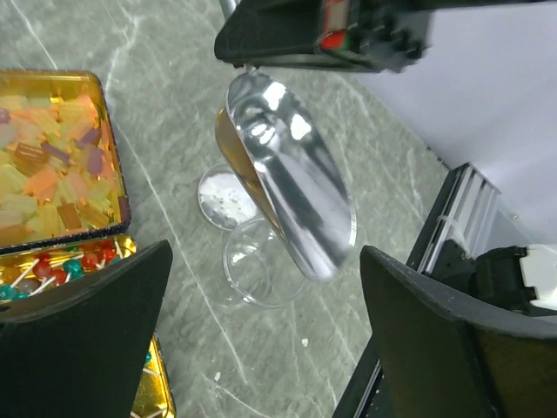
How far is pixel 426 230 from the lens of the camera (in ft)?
1.790

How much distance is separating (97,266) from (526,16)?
621mm

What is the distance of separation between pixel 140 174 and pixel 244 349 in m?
0.224

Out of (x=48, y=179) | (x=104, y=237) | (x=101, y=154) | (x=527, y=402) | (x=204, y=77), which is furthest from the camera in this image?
(x=204, y=77)

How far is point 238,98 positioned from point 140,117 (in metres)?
0.270

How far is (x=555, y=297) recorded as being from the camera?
13.41 inches

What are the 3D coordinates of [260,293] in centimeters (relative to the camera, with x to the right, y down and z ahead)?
(-1.9, 9.5, 39.3)

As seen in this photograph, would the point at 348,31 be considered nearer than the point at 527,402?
No

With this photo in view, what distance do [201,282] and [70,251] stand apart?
129 mm

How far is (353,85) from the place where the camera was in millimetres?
595

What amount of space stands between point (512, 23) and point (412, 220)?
311 mm

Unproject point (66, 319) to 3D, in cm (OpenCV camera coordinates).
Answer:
(-4.9, 2.5, 7.8)

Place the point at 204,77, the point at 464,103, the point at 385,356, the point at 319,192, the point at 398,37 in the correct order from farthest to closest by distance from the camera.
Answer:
the point at 464,103 → the point at 204,77 → the point at 319,192 → the point at 398,37 → the point at 385,356

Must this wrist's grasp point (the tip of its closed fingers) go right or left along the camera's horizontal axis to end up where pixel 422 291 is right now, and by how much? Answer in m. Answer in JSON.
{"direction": "right", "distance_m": 0.045}

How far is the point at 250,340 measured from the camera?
370mm

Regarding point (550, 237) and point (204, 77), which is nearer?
point (204, 77)

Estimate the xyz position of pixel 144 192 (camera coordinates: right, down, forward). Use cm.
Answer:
(-14.8, -2.0, 37.7)

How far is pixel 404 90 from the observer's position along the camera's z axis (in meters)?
0.626

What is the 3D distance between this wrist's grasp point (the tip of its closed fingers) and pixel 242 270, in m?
0.252

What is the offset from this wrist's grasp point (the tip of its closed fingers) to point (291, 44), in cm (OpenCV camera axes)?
(1.2, -9.5, 0.9)

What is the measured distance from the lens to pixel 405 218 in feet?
1.753

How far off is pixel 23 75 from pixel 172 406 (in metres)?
0.331

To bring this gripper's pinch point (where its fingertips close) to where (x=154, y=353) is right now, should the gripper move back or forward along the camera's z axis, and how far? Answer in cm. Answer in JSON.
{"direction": "forward", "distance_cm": 14.5}

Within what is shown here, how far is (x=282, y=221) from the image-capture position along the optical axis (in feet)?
0.548

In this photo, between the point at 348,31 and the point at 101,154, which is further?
the point at 101,154

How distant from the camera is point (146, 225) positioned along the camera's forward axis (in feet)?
1.202

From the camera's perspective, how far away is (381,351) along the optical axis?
120mm
